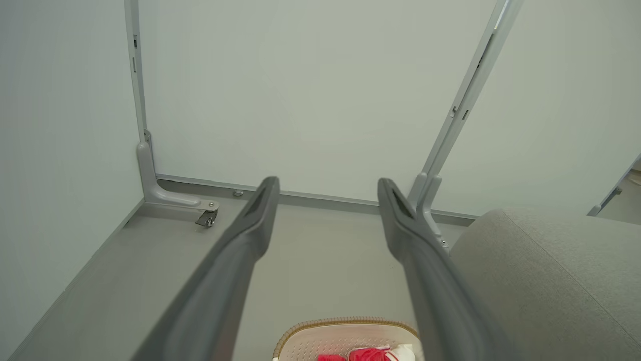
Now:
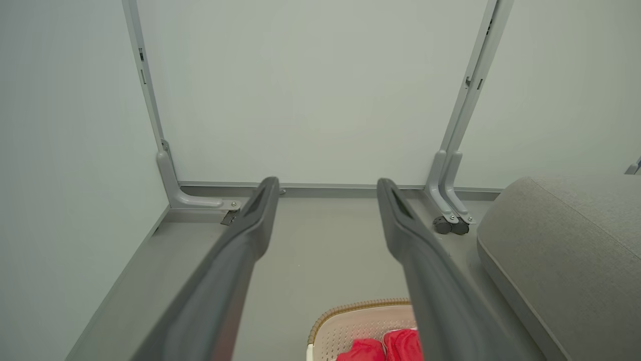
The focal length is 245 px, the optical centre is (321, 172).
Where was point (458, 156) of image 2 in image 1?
[438, 180]
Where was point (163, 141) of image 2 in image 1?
[146, 131]
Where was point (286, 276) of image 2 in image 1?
[258, 283]
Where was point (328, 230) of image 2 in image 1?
[305, 240]
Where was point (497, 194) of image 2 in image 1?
[471, 221]
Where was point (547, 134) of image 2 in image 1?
[521, 169]
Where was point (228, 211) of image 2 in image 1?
[205, 211]
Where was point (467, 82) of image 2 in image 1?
[454, 111]
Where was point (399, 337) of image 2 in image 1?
[364, 355]
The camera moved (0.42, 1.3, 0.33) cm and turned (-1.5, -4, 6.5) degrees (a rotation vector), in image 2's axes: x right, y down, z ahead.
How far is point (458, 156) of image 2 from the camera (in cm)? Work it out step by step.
Same point in image 1: (438, 180)
Lens distortion: small
Without the rotation = (438, 180) rotated by (1.5, 4, -6.5) degrees = (460, 159)
Parallax in y = 159 - 156 = 3 px, too small to triangulate
Estimated depth ≈ 90.5 cm
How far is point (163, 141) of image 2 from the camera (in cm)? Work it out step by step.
Same point in image 1: (146, 131)
Lens distortion: small
Without the rotation = (146, 131) rotated by (1.5, 4, -6.5) degrees = (166, 145)
Parallax in y = 145 - 141 = 4 px, too small to triangulate
Estimated depth ≈ 76.1 cm
